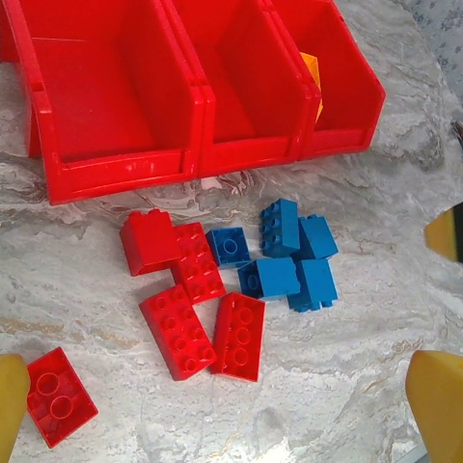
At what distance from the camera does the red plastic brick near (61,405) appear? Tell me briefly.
The red plastic brick near (61,405) sits about 225 millimeters away.
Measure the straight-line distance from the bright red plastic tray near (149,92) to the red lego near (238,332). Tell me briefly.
Straight line: 222 millimeters.
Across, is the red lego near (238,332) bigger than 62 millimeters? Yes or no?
no
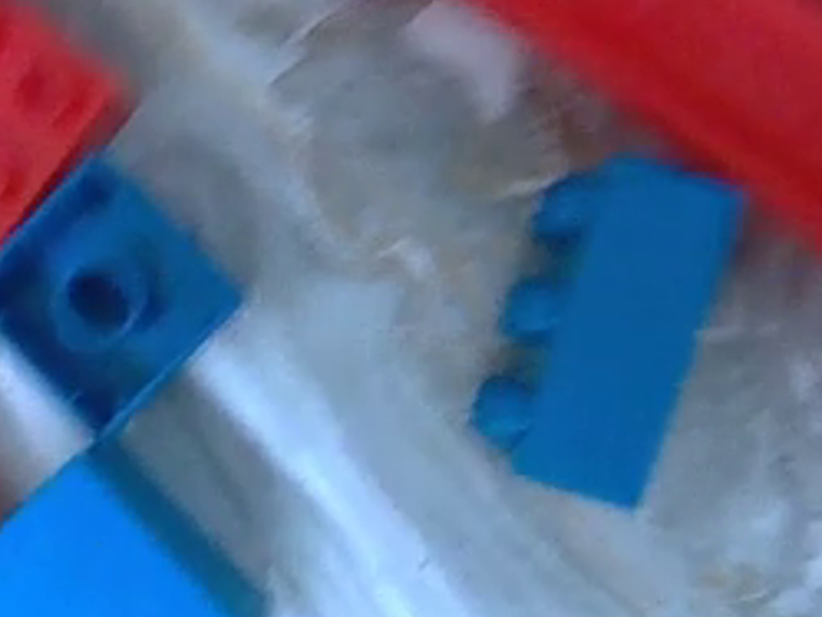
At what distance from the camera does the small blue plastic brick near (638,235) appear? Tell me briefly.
The small blue plastic brick near (638,235) sits about 181 millimeters away.
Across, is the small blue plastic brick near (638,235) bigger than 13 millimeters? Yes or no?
yes
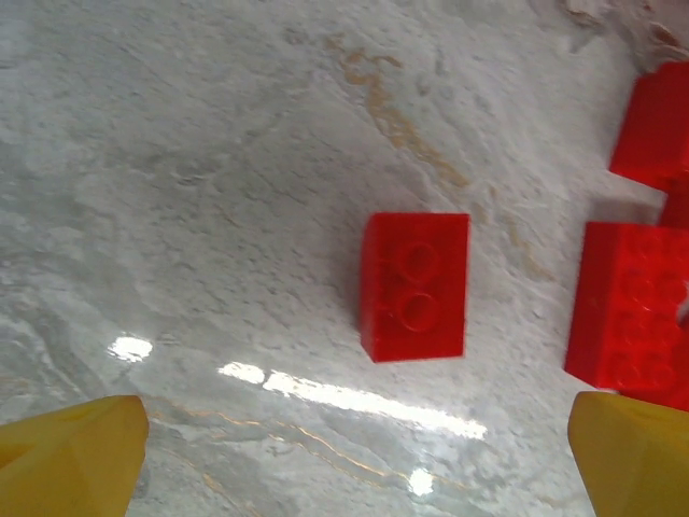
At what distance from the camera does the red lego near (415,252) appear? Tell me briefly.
The red lego near (415,252) sits about 136 millimeters away.
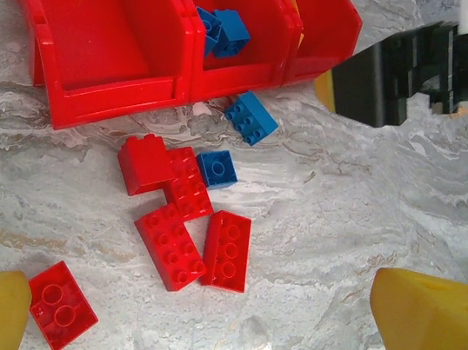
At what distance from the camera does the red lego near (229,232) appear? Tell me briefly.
The red lego near (229,232) sits about 298 millimeters away.
